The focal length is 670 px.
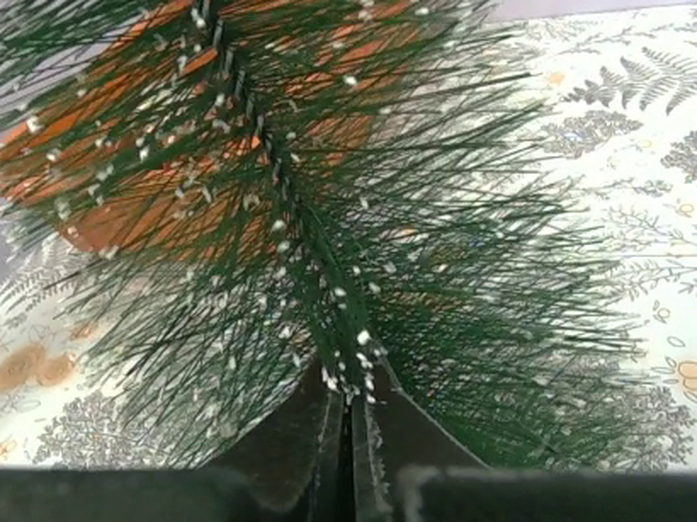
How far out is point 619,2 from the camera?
581mm

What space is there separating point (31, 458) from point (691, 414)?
37.9 centimetres

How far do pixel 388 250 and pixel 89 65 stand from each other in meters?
0.073

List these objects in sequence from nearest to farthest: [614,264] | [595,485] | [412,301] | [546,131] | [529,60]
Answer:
[595,485], [412,301], [614,264], [546,131], [529,60]

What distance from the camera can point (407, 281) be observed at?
154 millimetres

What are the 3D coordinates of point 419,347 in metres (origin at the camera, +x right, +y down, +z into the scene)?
(0.017, 0.021, 0.159)

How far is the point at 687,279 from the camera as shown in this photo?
350 millimetres

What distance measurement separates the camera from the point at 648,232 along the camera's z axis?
38.4 centimetres

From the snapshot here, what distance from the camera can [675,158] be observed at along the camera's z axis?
16.59 inches

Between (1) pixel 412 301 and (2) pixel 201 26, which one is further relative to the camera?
(1) pixel 412 301

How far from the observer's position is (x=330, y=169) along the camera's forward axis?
14.6 centimetres

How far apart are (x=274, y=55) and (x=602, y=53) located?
0.480 m

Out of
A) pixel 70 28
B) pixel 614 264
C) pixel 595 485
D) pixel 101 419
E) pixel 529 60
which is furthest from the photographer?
pixel 529 60

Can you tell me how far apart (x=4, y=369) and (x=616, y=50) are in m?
0.540

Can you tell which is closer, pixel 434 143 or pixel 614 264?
pixel 434 143

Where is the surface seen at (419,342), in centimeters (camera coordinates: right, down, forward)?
(1.7, 1.9, 15.8)

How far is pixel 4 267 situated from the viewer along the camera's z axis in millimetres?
648

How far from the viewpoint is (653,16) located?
557 millimetres

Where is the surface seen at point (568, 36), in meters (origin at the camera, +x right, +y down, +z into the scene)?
(0.192, -0.196, 0.581)

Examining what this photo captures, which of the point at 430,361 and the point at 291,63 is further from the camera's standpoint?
the point at 430,361

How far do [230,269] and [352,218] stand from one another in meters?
0.029

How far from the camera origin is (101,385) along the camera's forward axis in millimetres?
444
